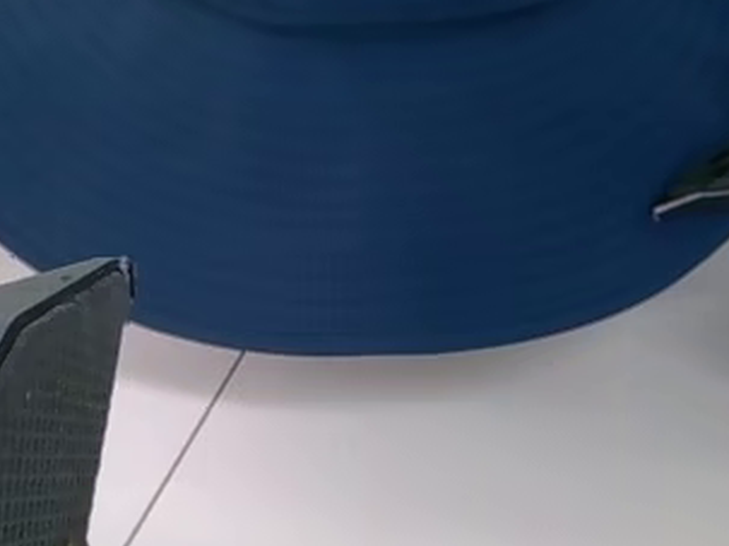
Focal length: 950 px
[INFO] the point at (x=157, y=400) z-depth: 37.1 centimetres
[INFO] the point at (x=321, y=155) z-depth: 32.0 centimetres
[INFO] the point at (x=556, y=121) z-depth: 32.9 centimetres
